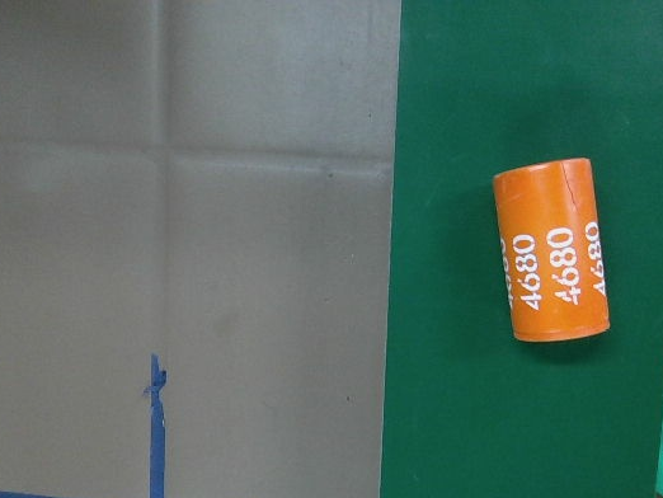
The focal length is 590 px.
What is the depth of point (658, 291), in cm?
30.0
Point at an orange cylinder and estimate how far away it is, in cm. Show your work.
Pixel: (546, 202)
Opposite edges: (540, 163), (562, 339)
Size in the image = sqrt((562 - 540)**2 + (339 - 163)**2) = 177 px
True size ~ 8.3 cm
Distance from the camera = focal length * true size / size in the image = 590 * 8.3 / 177 = 27.7 cm
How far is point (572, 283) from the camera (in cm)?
27.5
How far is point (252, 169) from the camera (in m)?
0.379
